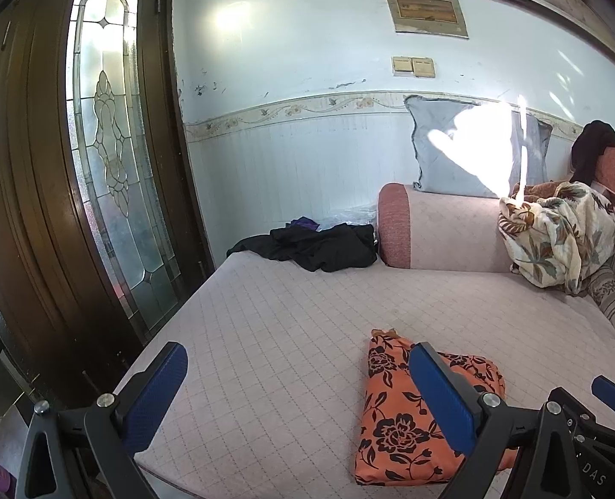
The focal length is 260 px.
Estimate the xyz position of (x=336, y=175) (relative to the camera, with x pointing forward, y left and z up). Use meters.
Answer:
(1.053, -0.120, 0.305)

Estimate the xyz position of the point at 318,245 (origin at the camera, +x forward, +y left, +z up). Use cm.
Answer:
(79.0, -3.3, 1.2)

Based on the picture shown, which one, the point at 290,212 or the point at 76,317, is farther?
the point at 290,212

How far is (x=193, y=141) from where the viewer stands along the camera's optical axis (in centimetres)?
111.8

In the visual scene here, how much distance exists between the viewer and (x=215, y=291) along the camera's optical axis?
0.724 metres

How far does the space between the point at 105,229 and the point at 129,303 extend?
11.29 inches

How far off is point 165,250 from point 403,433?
3.423 ft

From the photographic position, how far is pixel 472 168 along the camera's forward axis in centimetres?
77.1

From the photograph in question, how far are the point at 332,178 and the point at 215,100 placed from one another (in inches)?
25.73

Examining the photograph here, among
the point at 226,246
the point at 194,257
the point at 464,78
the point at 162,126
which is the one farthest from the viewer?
the point at 226,246

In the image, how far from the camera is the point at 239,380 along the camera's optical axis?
42.1 centimetres

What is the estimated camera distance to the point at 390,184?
96.7cm

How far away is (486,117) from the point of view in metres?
0.706

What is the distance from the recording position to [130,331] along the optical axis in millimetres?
755

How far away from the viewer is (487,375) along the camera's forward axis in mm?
314

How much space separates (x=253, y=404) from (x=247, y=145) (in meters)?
1.030

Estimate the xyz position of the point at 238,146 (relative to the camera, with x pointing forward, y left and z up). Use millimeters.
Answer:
(1094, 307, 469)

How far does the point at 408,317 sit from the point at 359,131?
2.413ft

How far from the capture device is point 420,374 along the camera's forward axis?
0.319ft

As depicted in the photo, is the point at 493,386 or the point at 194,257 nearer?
the point at 493,386

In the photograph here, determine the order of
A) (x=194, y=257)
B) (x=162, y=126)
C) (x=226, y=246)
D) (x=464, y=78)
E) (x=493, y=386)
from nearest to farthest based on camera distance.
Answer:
(x=493, y=386), (x=464, y=78), (x=162, y=126), (x=194, y=257), (x=226, y=246)

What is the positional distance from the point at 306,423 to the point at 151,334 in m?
0.833

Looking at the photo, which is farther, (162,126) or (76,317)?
(162,126)
